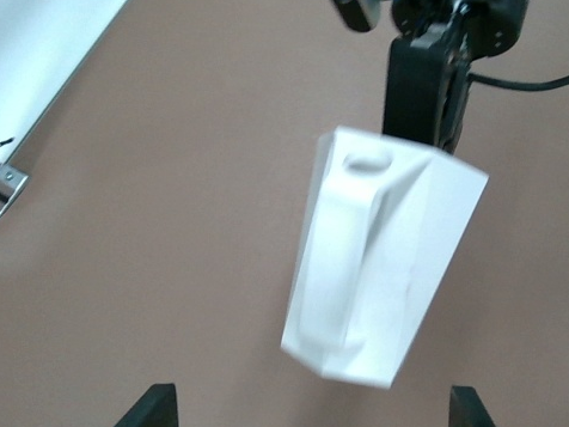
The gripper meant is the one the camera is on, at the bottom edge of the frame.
[request] If the end effector wanted to touch the cup located at <375, 261>, how should it shift along each of its own axes (centimeters)?
[reply] Travel 2.7 cm to the right, 4.5 cm up and 7.3 cm forward.
